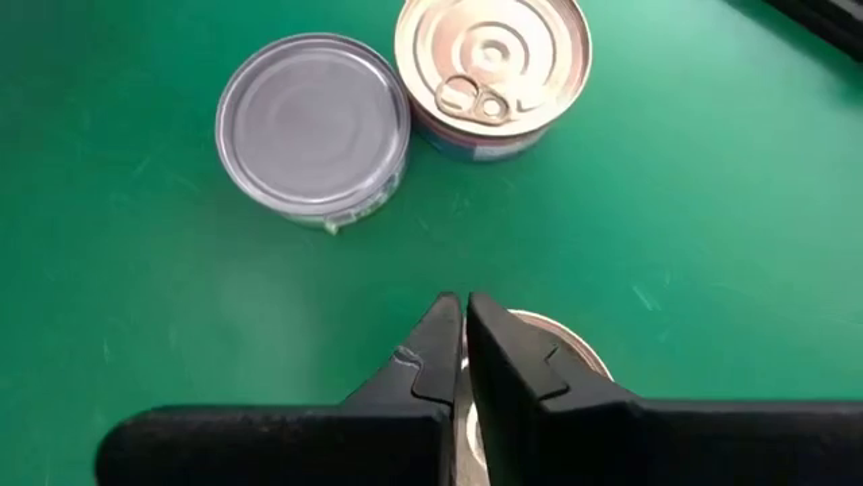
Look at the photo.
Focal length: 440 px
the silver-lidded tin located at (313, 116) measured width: 9 cm
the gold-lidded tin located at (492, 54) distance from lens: 20 cm
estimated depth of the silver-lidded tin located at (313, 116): 20 cm
